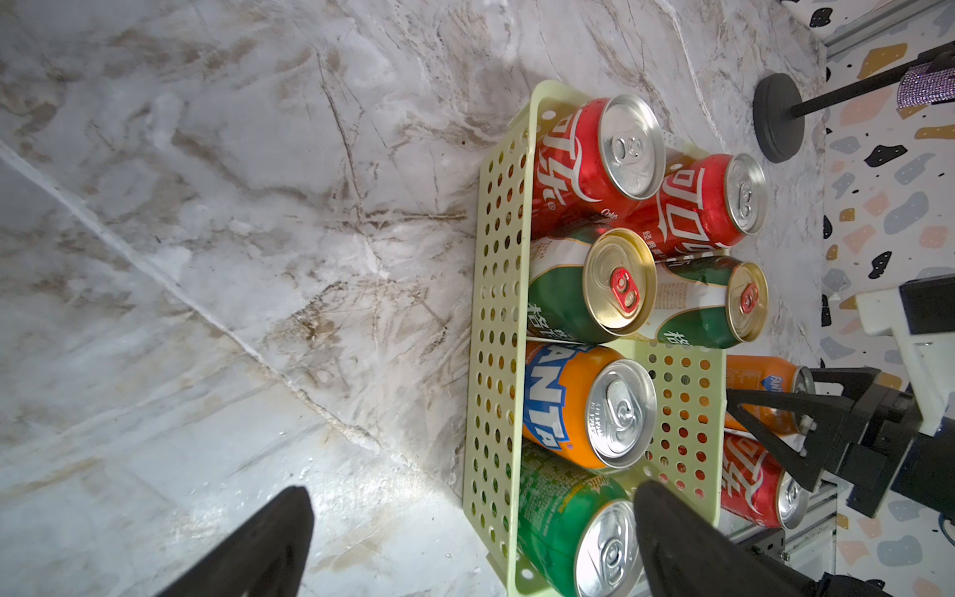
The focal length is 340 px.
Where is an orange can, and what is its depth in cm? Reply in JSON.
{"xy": [588, 390], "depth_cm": 17.0}
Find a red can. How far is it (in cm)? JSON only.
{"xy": [764, 496], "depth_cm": 27.1}
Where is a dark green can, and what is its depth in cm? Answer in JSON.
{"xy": [575, 511], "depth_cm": 17.6}
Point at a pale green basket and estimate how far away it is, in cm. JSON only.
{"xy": [681, 461], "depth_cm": 30.2}
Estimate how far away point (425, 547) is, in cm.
25.0
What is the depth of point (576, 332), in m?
0.179
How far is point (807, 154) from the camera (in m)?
0.527
